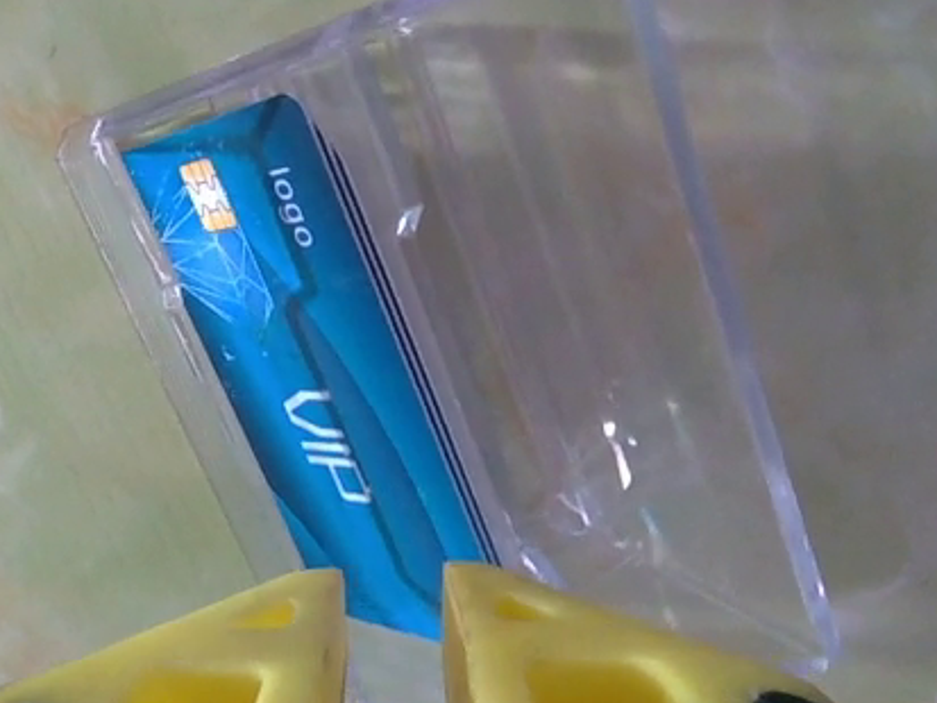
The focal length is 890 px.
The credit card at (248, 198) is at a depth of 12 cm.
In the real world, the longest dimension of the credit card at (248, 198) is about 8 cm.
